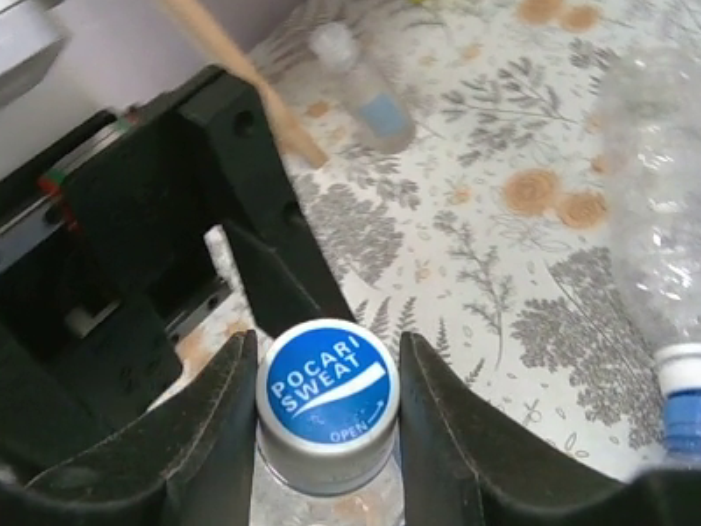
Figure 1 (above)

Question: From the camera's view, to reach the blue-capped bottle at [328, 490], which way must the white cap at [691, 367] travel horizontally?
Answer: Left

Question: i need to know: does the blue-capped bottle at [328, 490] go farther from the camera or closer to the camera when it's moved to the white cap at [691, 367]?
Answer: Farther

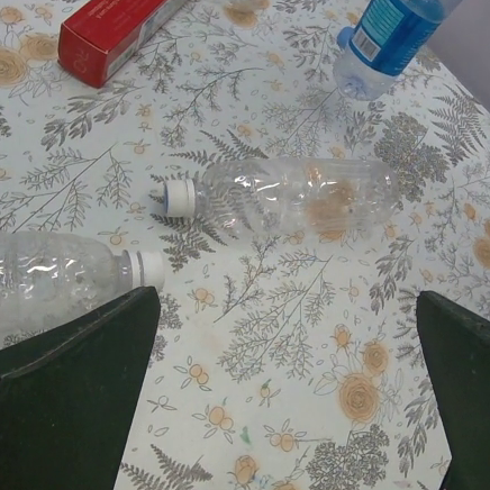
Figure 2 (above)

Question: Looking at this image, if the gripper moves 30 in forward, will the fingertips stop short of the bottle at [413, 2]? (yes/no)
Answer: No

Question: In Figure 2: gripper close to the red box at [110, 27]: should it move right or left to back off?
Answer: Right

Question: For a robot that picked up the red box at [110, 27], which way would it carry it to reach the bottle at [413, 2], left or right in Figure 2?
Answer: Right

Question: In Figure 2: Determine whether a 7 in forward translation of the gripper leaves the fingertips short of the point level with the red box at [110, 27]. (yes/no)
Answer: Yes

